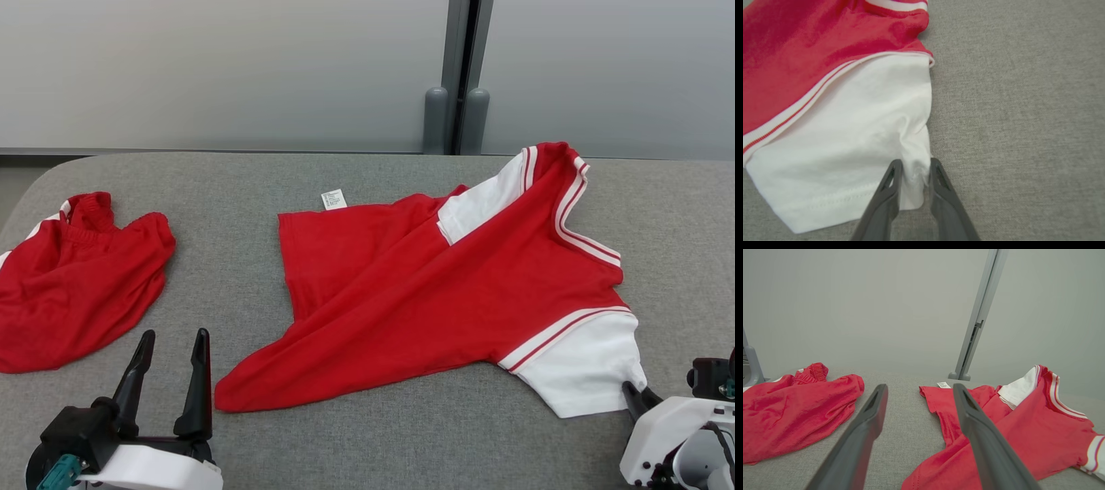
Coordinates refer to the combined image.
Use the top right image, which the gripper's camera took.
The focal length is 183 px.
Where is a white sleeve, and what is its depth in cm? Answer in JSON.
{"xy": [842, 147], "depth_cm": 10.0}
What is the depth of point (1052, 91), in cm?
11.0
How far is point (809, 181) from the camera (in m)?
0.101
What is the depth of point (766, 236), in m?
0.104
